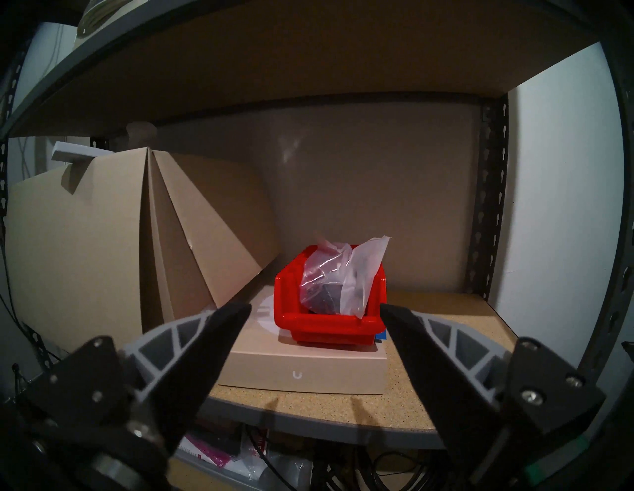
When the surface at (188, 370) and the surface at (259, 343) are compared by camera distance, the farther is the surface at (259, 343).
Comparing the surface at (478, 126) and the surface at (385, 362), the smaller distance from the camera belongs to the surface at (385, 362).
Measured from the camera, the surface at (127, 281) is 220 millimetres away.
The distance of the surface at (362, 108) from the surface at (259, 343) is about 421 millimetres.
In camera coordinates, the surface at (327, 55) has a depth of 261 millimetres.
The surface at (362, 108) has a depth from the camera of 422 millimetres.
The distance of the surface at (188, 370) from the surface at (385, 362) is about 202 millimetres.
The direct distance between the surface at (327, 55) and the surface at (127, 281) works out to 334 millimetres.
